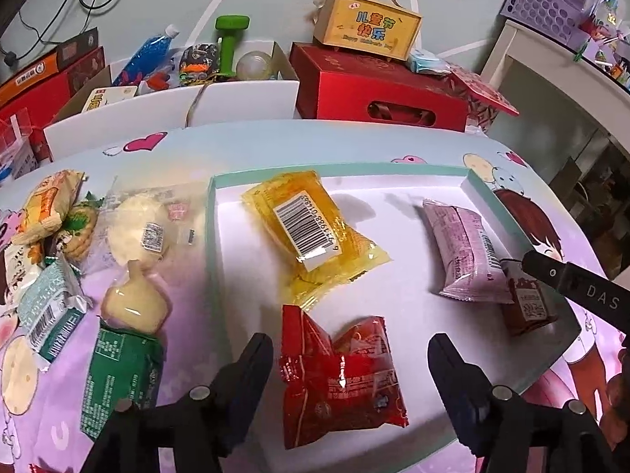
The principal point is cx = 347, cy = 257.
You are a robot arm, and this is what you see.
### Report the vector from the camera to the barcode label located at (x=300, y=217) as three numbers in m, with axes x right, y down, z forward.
(-0.030, -0.030, 0.169)

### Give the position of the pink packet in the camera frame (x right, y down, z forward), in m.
(0.097, 0.006, 0.198)

